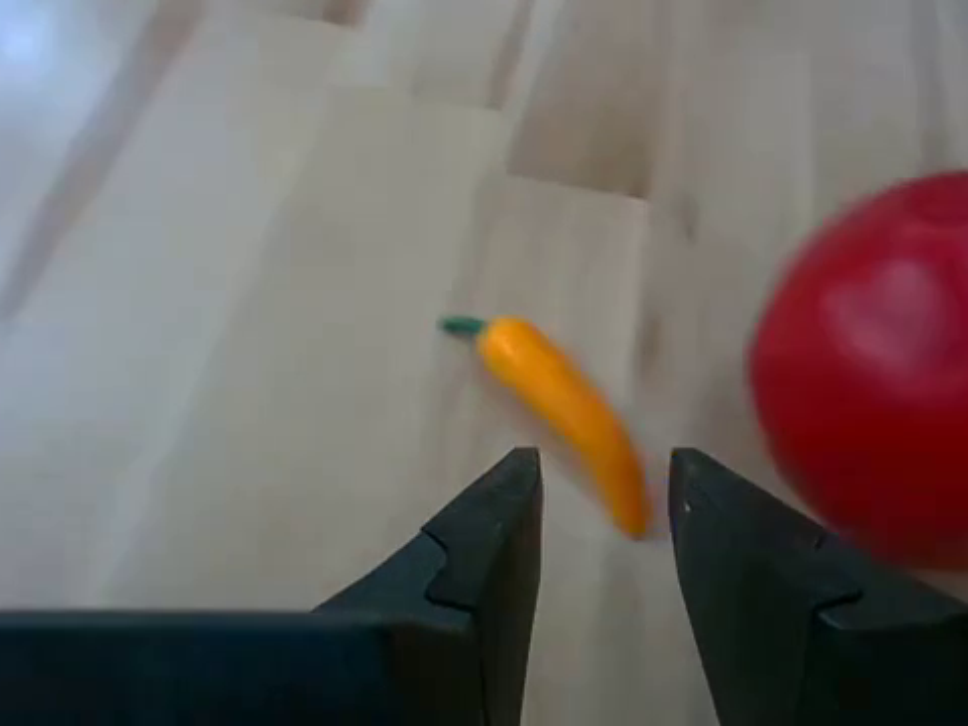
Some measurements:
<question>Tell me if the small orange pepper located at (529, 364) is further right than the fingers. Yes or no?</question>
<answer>No</answer>
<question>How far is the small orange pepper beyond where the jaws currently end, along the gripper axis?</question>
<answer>3.1cm</answer>
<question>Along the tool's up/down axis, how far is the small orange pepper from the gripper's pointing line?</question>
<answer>Up 1.0cm</answer>
